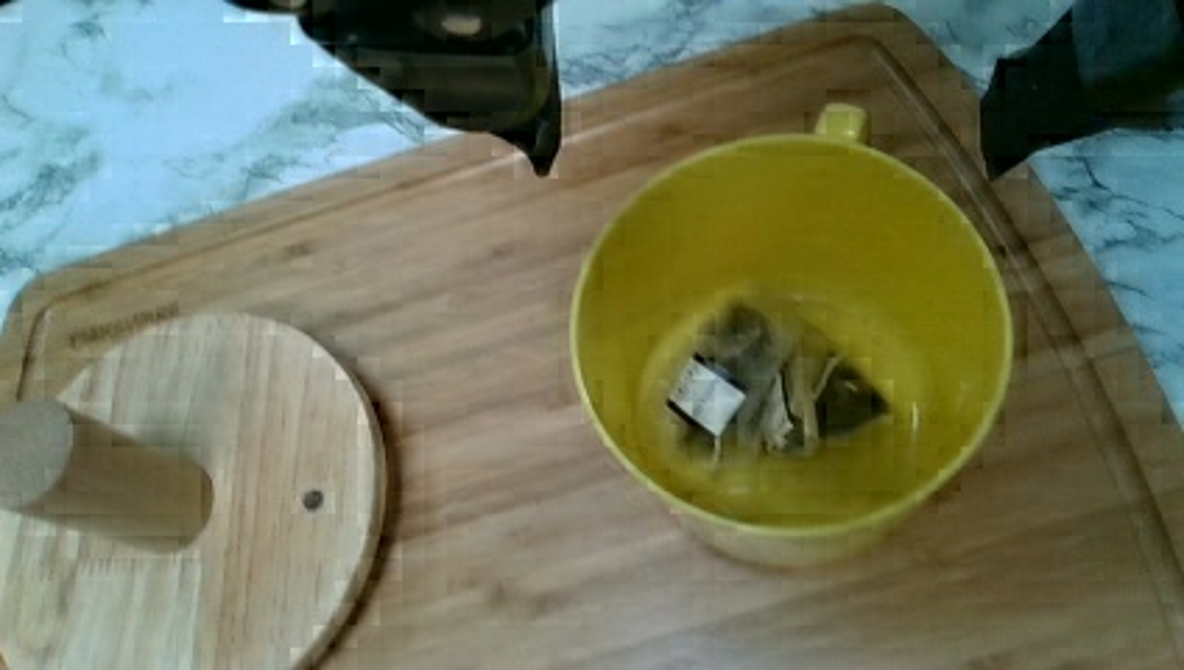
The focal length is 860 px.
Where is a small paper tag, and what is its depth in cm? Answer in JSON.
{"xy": [705, 397], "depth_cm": 26.6}
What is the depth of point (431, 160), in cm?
36.2
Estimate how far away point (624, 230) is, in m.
0.239
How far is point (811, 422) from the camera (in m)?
0.265
